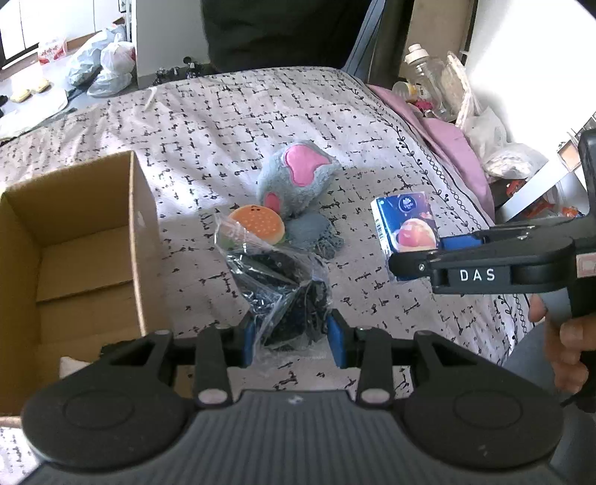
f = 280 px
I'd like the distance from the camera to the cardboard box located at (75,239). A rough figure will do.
The cardboard box located at (75,239) sits about 24 cm away.

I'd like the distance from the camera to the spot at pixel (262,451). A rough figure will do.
The spot at pixel (262,451) sits about 4 cm away.

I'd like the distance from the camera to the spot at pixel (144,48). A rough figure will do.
The spot at pixel (144,48) sits about 94 cm away.

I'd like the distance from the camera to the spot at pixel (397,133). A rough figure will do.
The spot at pixel (397,133) sits about 45 cm away.

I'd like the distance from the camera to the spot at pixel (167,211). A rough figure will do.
The spot at pixel (167,211) sits about 30 cm away.

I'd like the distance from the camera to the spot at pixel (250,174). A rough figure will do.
The spot at pixel (250,174) sits about 35 cm away.

